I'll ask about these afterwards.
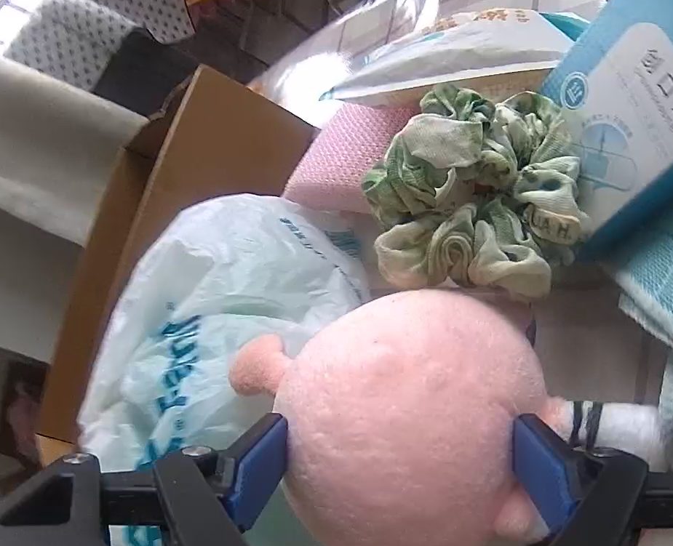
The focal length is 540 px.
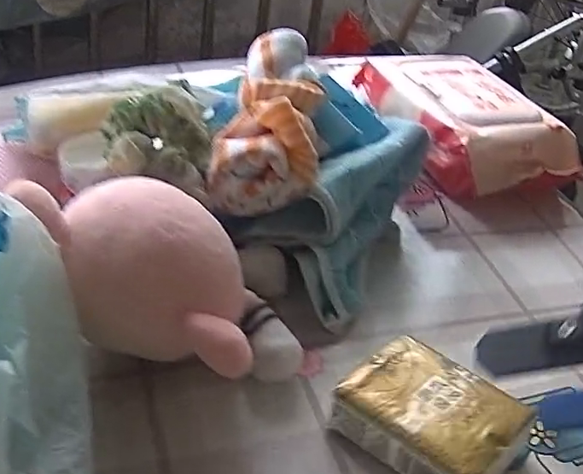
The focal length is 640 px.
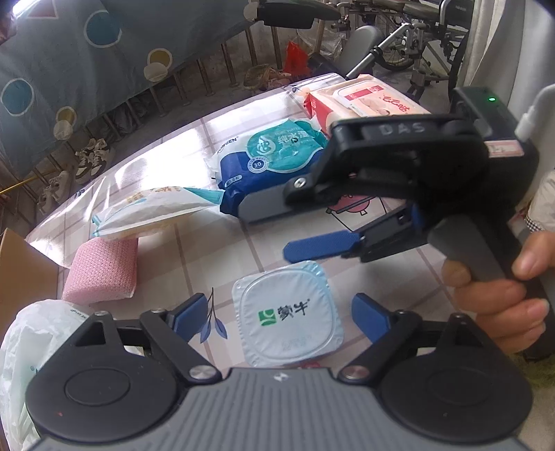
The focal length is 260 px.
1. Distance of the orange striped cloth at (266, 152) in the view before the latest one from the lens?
30.4 cm
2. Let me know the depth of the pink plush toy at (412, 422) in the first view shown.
12.3 cm
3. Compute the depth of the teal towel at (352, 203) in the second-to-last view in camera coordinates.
33.6 cm
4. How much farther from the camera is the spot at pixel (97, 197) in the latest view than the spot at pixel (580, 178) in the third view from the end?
12.9 cm
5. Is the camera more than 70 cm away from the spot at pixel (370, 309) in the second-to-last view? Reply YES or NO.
NO
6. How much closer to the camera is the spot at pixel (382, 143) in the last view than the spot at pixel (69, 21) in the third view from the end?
108.0 cm
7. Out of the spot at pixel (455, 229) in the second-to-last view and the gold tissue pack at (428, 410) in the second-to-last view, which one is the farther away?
the spot at pixel (455, 229) in the second-to-last view
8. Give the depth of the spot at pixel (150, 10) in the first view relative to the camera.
133.9 cm
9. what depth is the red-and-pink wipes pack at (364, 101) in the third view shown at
26.1 cm
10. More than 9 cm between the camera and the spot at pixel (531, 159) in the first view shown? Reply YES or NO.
YES
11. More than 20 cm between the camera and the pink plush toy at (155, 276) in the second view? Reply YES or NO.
YES
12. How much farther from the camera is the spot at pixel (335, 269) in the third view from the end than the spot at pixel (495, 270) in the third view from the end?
11.5 cm
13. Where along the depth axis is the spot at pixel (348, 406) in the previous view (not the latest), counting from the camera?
24.3 cm
